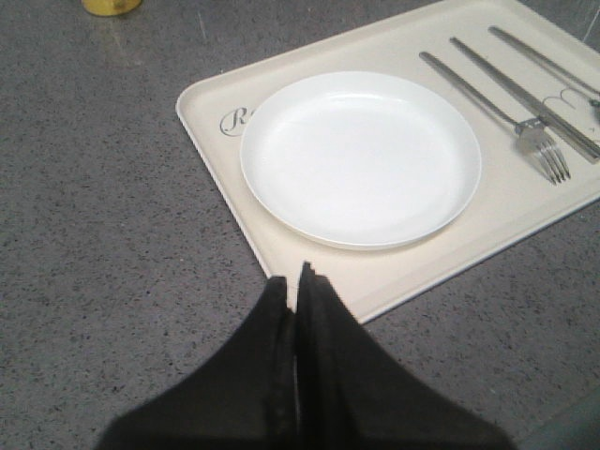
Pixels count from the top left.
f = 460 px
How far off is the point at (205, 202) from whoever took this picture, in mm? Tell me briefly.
The point at (205, 202) appears at a camera distance of 352 millimeters.
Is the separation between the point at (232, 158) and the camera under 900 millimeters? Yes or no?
yes
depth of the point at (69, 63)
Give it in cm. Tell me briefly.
The camera is separated from the point at (69, 63) by 46.8 centimeters.
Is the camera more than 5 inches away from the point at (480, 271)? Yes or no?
yes
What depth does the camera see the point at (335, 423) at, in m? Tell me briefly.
The point at (335, 423) lies at roughly 0.066 meters from the camera.
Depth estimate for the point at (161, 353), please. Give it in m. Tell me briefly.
In camera coordinates, the point at (161, 353) has a depth of 0.280 meters.
